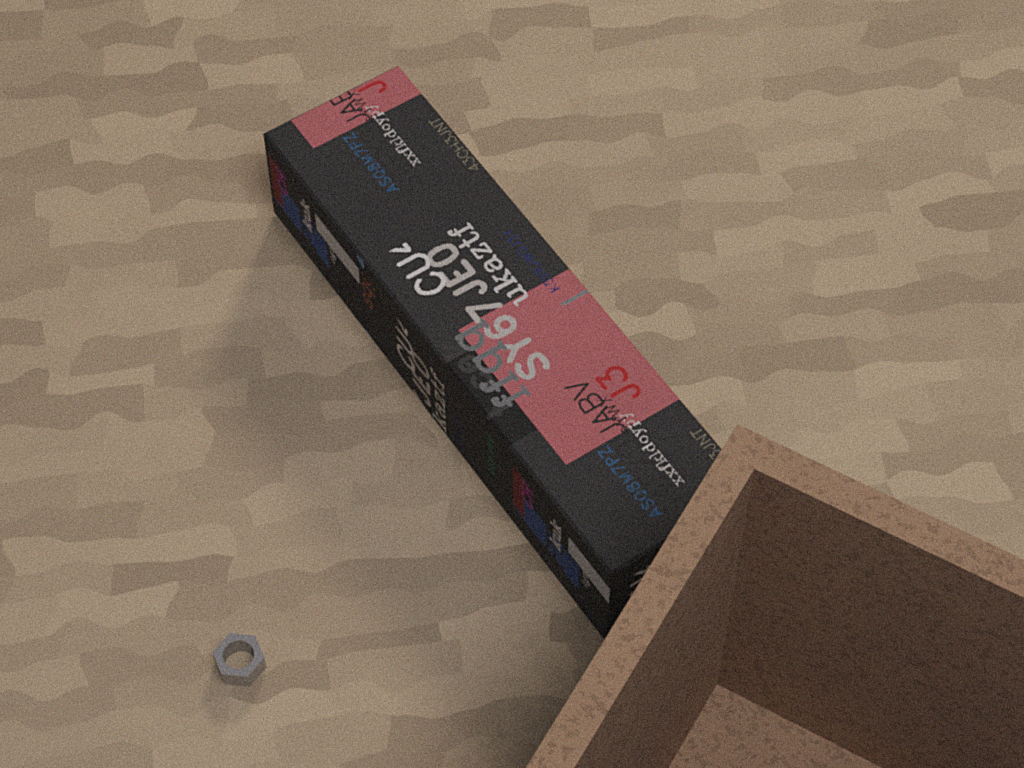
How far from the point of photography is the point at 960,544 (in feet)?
1.785

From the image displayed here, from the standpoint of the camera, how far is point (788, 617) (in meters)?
0.602

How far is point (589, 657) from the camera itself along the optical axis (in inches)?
26.03

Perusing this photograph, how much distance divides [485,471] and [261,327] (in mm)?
91

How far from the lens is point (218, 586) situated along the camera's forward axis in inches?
26.51

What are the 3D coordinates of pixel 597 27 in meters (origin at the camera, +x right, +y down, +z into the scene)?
(0.029, -0.120, 0.789)

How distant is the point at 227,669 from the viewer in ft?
2.137

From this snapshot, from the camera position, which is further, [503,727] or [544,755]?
[503,727]

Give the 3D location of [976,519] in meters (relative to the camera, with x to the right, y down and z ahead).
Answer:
(0.136, 0.040, 0.686)

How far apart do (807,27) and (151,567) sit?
0.290 m

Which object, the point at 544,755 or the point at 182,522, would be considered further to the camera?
the point at 182,522

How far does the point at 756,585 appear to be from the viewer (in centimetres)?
59.8

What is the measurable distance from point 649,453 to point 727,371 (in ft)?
0.241

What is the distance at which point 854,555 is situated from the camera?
1.843ft

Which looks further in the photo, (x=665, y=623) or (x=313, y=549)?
(x=313, y=549)

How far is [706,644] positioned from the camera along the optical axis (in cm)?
60.6

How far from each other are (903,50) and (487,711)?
279 mm
